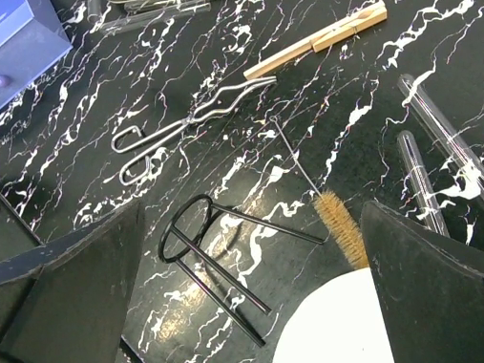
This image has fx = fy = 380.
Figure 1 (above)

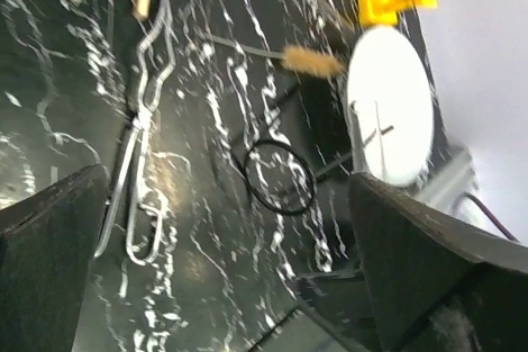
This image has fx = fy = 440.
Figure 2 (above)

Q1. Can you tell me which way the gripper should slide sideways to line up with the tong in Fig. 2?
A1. left

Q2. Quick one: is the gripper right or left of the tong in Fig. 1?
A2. right

